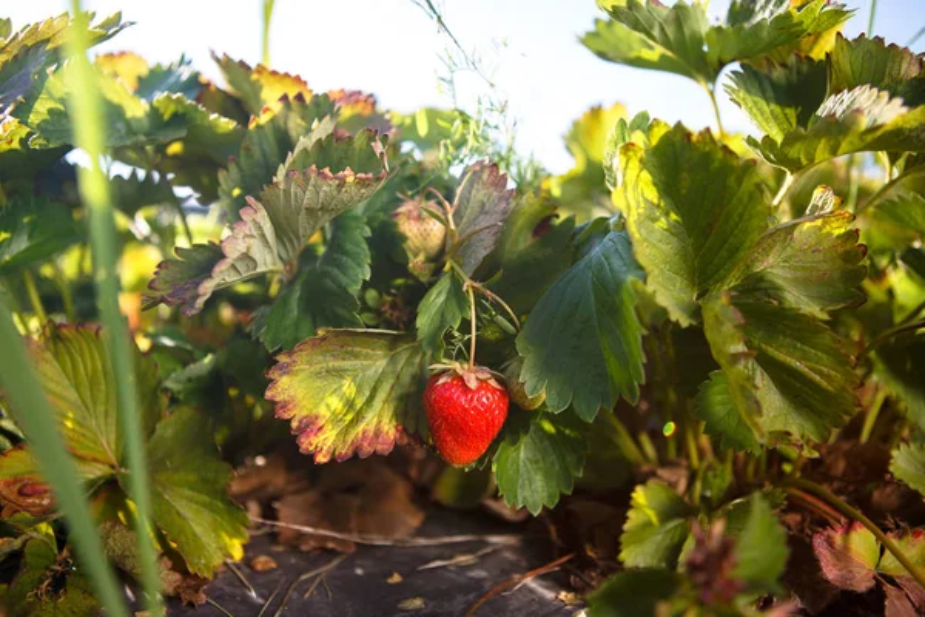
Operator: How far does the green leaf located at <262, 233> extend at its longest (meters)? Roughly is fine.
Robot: 0.10m
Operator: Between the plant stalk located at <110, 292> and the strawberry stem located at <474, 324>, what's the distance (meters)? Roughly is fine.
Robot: 0.15m
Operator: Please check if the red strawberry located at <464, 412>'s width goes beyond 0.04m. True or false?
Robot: false
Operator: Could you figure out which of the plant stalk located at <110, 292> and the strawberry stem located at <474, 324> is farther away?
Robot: the strawberry stem
